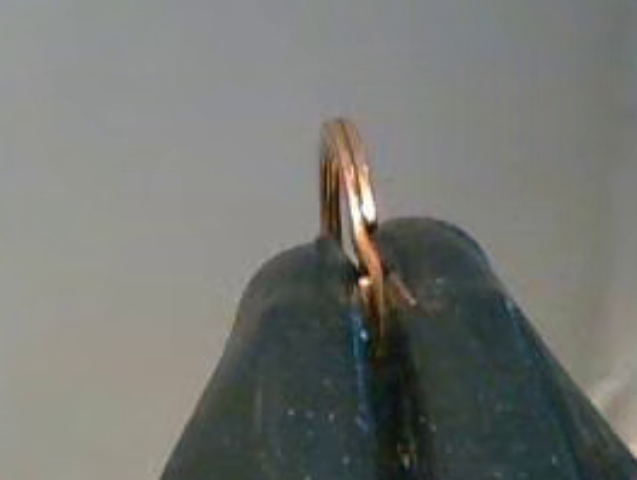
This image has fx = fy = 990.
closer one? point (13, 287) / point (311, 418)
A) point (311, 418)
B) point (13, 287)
A
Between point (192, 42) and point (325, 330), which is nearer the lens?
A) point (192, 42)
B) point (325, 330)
B
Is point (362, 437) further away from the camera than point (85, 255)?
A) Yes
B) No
B
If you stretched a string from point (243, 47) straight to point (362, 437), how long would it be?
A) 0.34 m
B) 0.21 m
A
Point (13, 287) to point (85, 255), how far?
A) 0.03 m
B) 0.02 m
A
